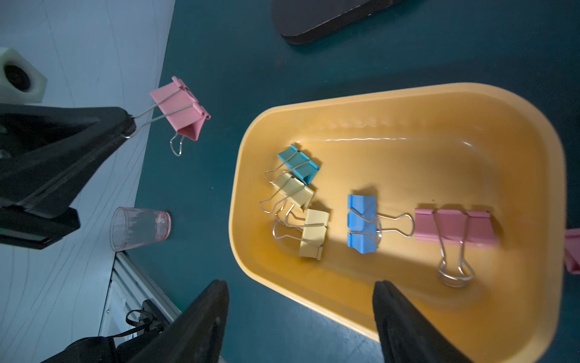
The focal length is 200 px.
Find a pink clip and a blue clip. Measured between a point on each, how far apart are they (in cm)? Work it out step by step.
Pink clip: at (452, 220), depth ≈ 16.7 cm
Blue clip: at (299, 163), depth ≈ 25.1 cm
Gap across the image ≈ 13.3 cm
Depth gap = 25.1 - 16.7 = 8.4 cm
Total distance = √(gap across the image² + depth gap²) = √(13.3² + 8.4²) = 15.7 cm
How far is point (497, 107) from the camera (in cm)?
12.8
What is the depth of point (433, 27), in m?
0.207
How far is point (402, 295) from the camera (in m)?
0.083
